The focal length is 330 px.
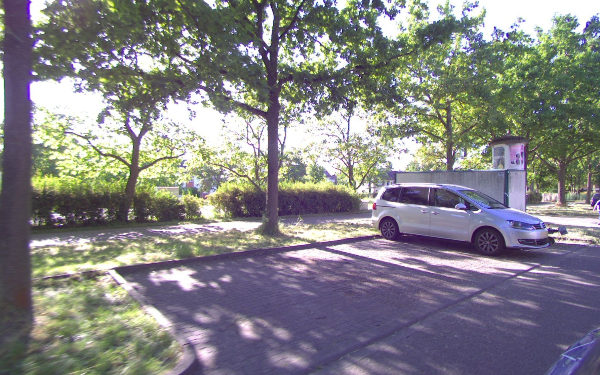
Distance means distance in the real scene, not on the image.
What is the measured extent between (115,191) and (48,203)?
2535 mm

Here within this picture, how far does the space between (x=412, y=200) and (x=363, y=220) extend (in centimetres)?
656

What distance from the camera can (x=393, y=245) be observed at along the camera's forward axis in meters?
9.15

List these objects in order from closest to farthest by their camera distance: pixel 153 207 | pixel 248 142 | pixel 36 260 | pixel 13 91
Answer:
pixel 13 91, pixel 36 260, pixel 153 207, pixel 248 142

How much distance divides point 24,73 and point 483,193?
33.2ft

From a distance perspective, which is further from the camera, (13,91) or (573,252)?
(573,252)

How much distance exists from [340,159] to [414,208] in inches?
673

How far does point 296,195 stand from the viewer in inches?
817

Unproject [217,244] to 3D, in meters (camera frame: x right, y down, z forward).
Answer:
(-2.12, 1.42, 8.64)

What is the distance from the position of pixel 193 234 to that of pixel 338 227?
4.90m

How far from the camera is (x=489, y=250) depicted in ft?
26.3

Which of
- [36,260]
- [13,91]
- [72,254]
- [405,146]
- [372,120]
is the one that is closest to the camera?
[13,91]

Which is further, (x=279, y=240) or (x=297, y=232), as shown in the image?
(x=297, y=232)

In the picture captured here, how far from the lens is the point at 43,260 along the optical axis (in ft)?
22.6

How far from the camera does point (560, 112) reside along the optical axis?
67.2ft

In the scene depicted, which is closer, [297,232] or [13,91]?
[13,91]

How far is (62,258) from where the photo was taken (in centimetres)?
711

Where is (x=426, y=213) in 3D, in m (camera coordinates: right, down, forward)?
(3.54, 0.71, 9.31)

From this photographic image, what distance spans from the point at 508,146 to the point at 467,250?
10045mm

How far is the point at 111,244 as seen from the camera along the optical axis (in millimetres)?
9084

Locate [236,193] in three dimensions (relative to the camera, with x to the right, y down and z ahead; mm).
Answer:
(-3700, 347, 19459)

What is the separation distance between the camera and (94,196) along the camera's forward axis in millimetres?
14297

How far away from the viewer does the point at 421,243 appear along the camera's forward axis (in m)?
9.46
